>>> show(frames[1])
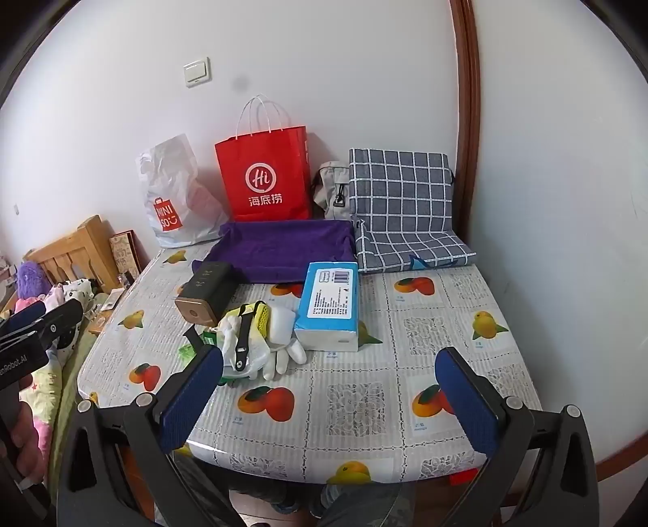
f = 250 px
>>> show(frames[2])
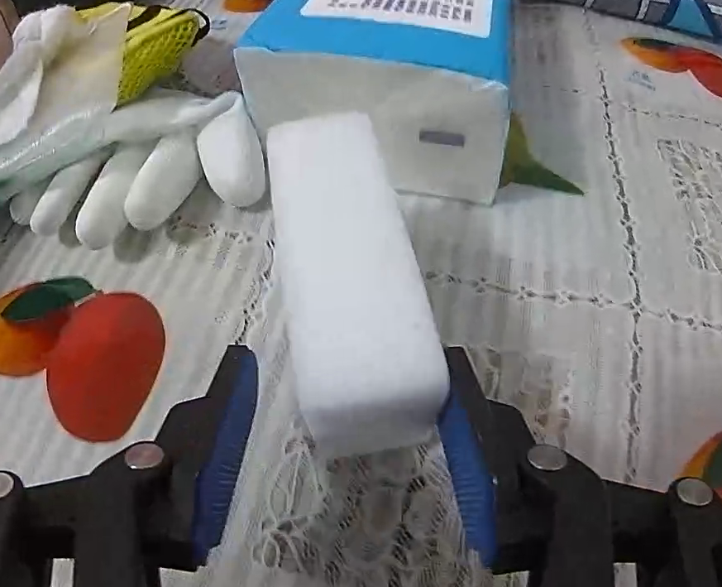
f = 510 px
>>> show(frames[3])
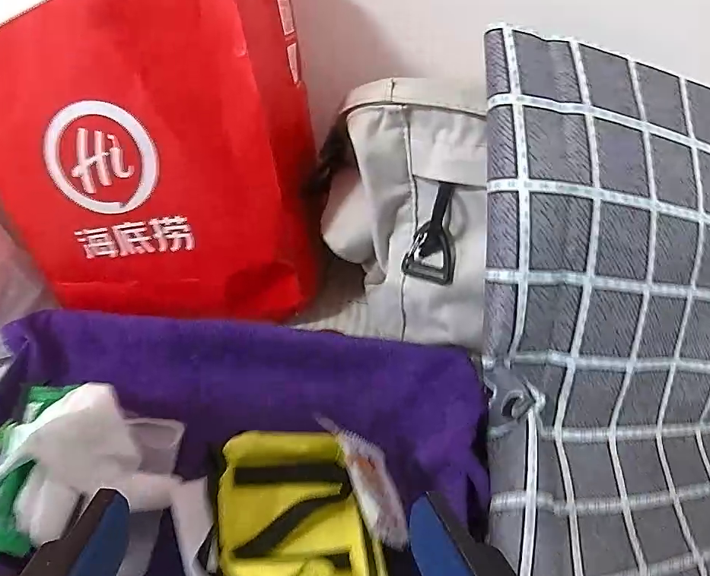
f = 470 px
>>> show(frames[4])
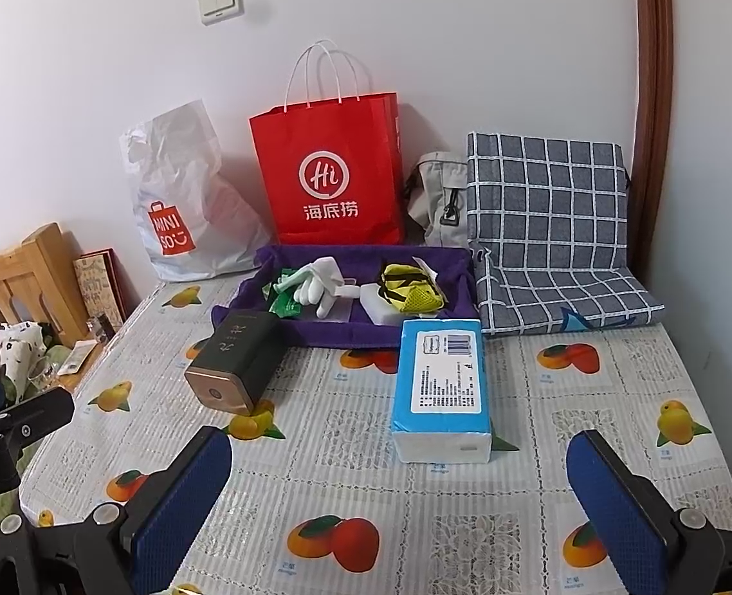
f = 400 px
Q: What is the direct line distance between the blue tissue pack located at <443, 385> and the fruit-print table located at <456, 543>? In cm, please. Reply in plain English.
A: The estimated distance from the fruit-print table located at <456, 543> to the blue tissue pack located at <443, 385> is 15.0 cm.
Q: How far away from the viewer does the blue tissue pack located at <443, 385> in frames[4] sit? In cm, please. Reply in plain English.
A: In camera coordinates, the blue tissue pack located at <443, 385> in frames[4] has a depth of 36.6 cm.
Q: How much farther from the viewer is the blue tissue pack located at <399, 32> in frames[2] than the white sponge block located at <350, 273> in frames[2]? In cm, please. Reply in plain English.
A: The depth gap between the white sponge block located at <350, 273> in frames[2] and the farther blue tissue pack located at <399, 32> in frames[2] is 2.8 cm.
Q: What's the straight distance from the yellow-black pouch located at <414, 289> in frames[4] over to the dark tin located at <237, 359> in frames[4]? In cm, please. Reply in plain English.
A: The distance of the yellow-black pouch located at <414, 289> in frames[4] from the dark tin located at <237, 359> in frames[4] is about 23.3 cm.
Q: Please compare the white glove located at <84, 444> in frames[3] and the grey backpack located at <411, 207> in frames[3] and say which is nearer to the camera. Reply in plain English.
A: Of the white glove located at <84, 444> in frames[3] and the grey backpack located at <411, 207> in frames[3], the shallower in depth is the white glove.
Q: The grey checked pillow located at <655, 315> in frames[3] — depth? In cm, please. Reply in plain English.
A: The grey checked pillow located at <655, 315> in frames[3] sits 22.2 cm from the camera.
